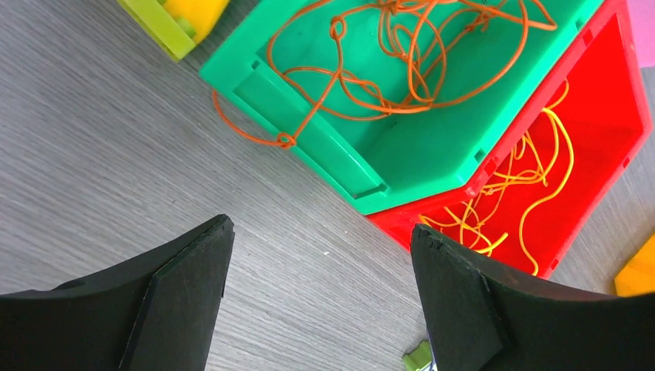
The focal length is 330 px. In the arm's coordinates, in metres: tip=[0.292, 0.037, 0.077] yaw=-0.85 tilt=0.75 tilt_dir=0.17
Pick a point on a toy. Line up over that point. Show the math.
Toy: pixel (178, 21)
Going straight down, the gripper lands at: (275, 191)
Gap right in the image ~ -0.048 m
Gap up in the image ~ 0.088 m
Image right, in the arm's axes = (cos(yaw), sin(yaw)) = (cos(-0.85), sin(-0.85)) = (0.660, -0.751)
Image up, in the arm's axes = (-sin(yaw), cos(yaw)) = (0.751, 0.660)
Move = gap right * image right + gap up * image up = -0.048 * (0.660, -0.751) + 0.088 * (0.751, 0.660) = (0.034, 0.094) m
New position = tip + move = (0.292, 0.037) + (0.034, 0.094) = (0.326, 0.131) m
Length of the move = sqrt(0.034**2 + 0.094**2) = 0.100 m
Lined up to begin with (within 0.02 m)? 0.100 >= 0.02, so no
